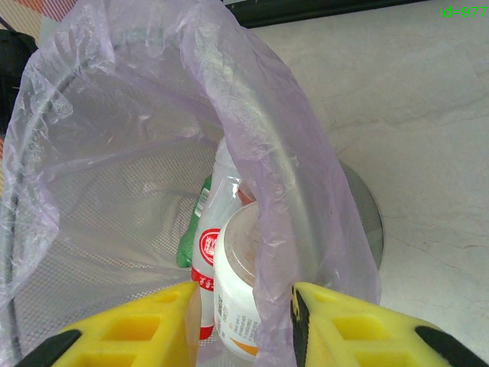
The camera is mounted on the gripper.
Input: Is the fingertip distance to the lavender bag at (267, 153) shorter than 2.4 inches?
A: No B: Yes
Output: B
